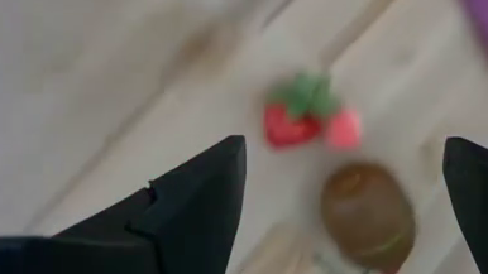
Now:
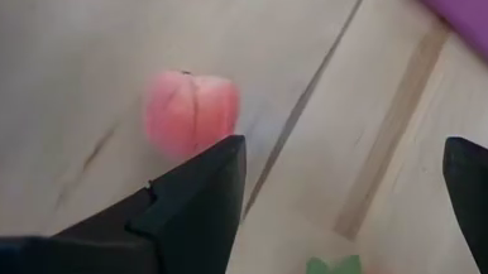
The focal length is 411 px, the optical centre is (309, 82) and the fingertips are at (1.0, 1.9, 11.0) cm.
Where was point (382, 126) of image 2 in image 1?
[368, 5]
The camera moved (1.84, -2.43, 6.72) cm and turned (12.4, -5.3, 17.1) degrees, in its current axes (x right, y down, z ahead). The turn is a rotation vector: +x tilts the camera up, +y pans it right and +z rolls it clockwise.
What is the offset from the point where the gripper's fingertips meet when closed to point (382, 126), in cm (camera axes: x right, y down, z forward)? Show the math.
Match in image 1: (368, 5)
Lens distortion: small
Without the rotation = (368, 5) rotated by (-12.4, 5.3, -17.1) degrees = (393, 74)
Disparity in y = 74 - 126 = -52 px
Pixels from centre = 74 - 82 = -8 px
Depth = (focal length · move down - pixels from centre · move ahead) / disparity = (411 · (-2.43) - (-8) · 6.72) / (-52) = (-998.73 - (-53.76)) / (-52) = -944.97 / (-52) = 18.2 cm
Right of the camera = (x - centre x) · depth / focal length = (382 - 309) · 18.2 / 411 = 3.2 cm
Down from the camera = (y - centre y) · depth / focal length = (126 - 82) · 18.2 / 411 = 1.9 cm
From the fingertips = (right, down, depth) - fingertips = (3.2, 1.9, 18.2) - (1.0, 1.9, 11.0) = (2.2, 0.0, 7.2) cm
Between the fingers? no
